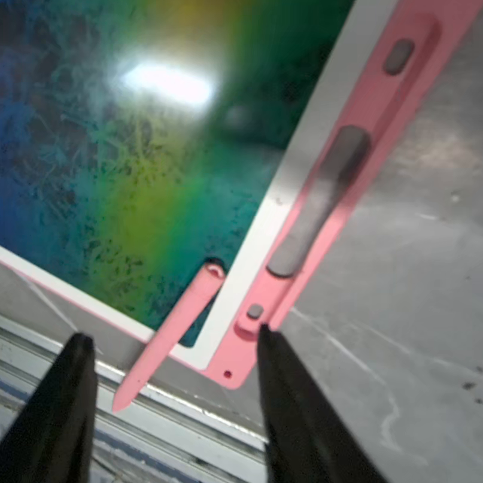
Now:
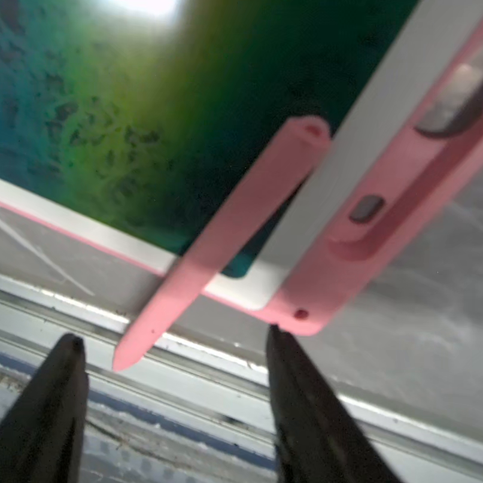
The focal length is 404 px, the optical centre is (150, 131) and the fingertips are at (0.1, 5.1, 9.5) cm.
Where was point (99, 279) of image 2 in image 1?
[106, 342]
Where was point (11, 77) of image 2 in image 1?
[66, 224]
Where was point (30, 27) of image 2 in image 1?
[79, 204]
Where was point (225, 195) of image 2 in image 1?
[177, 298]
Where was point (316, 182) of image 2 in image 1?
[223, 294]
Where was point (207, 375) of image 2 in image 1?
[177, 419]
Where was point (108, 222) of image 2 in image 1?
[114, 306]
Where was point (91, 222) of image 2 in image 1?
[103, 305]
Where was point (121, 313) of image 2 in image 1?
[120, 368]
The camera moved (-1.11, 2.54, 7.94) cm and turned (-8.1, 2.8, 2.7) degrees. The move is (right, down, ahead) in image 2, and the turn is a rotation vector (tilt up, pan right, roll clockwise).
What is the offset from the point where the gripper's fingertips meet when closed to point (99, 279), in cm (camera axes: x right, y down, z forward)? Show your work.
Same point in image 1: (106, 342)
Lens distortion: small
With the camera's turn undone = (106, 342) rotated by (8.1, -2.8, -2.7) degrees = (97, 277)
Shift in x = 97 − 99 = -2 px, too small to triangulate
Estimated depth ≈ 12.5 cm
Right of the camera ≈ -1.6 cm
Down from the camera ≈ 4.3 cm
From the fingertips = (right, down, depth) − fingertips = (-1.6, 4.3, 12.5) − (0.1, 5.1, 9.5) = (-1.7, -0.8, 3.0) cm
Between the fingers? no
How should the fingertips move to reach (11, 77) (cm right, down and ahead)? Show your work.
Same point in image 1: (66, 224)
Lens distortion: small, but non-square pixels can throw off triangulation
Estimated depth ≈ 8.9 cm
Right of the camera = (x − centre x) × depth ÷ focal length = (11 − 150) × 8.9 ÷ 404 = -3.1 cm
Down from the camera = (y − centre y) × depth ÷ focal length = (77 − 131) × 8.9 ÷ 404 = -1.2 cm
From the fingertips = (right, down, depth) − fingertips = (-3.1, -1.2, 8.9) − (0.1, 5.1, 9.5) = (-3.2, -6.3, -0.6) cm
Between the fingers? no
